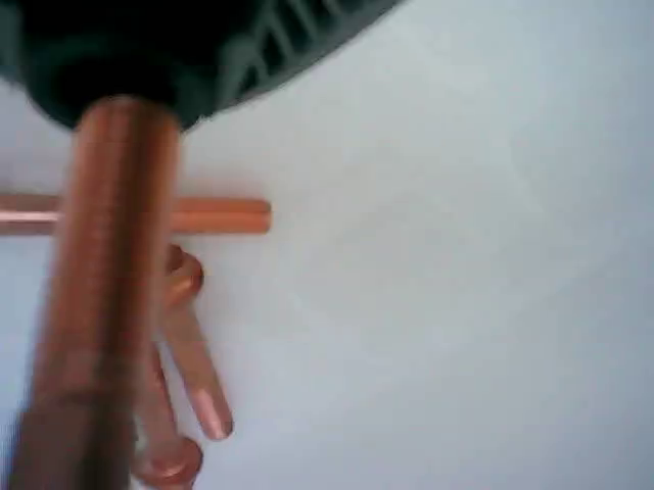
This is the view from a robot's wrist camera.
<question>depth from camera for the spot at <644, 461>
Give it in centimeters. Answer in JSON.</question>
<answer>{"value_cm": 19.0}</answer>
